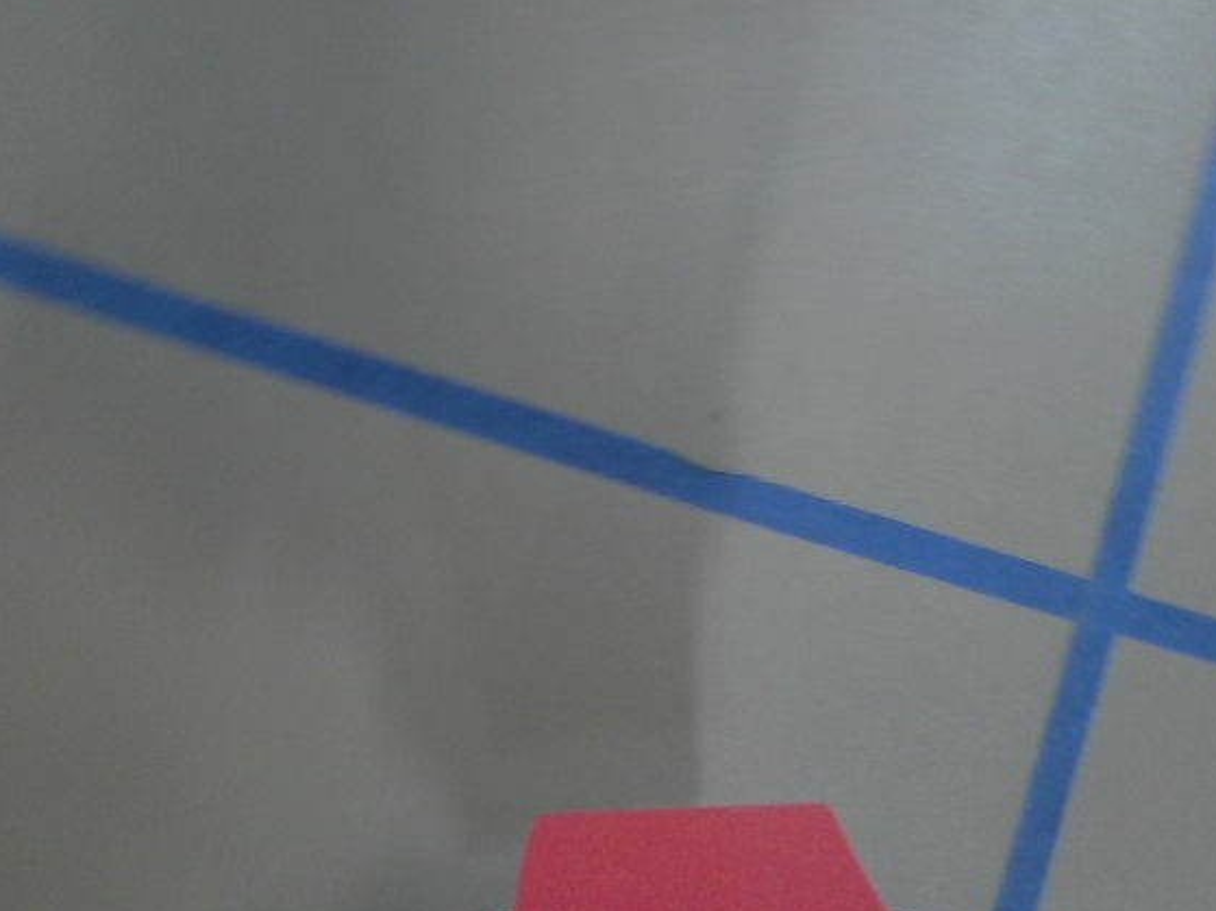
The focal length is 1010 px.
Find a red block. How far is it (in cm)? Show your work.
Location: (747, 872)
Edge pixels: (523, 871), (862, 871)
Span in pixels = 862 - 523 = 339 px
True span ≈ 4.9 cm
Distance = focal length * true span / span in pixels = 1010 * 4.9 / 339 = 14.6 cm
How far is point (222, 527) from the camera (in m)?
0.210
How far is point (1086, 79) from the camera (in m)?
0.224
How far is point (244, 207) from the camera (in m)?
0.213
